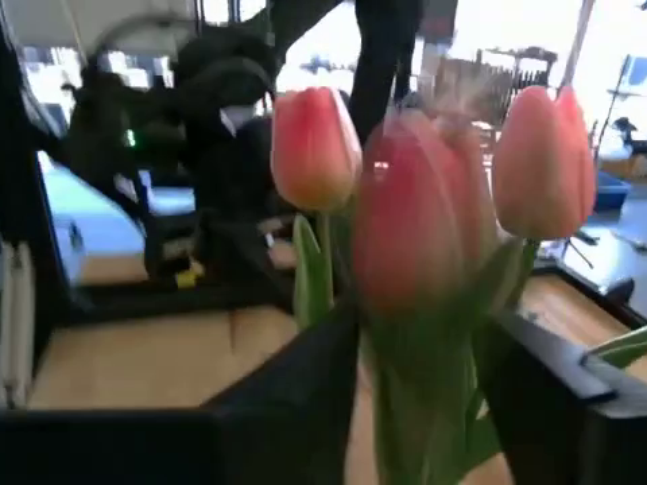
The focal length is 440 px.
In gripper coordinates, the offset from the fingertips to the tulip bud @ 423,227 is 0.1cm to the left, 2.4cm up and 0.1cm back.
